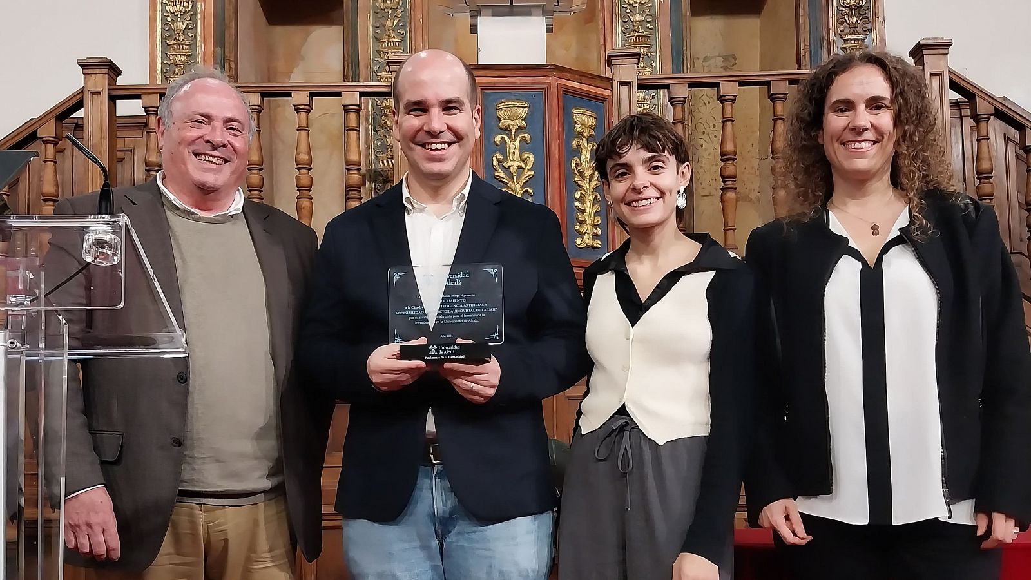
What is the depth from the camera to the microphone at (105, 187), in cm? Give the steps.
Edges: (71, 133), (106, 214)
Real size parallel to the image plane ≈ 16.6 cm
Apparent size = √((106 − 71)² + (214 − 133)²) = 88 px
Focal length ≈ 920 px
Depth = focal length × real size / apparent size = 920 × 16.6 / 88 = 173.5 cm
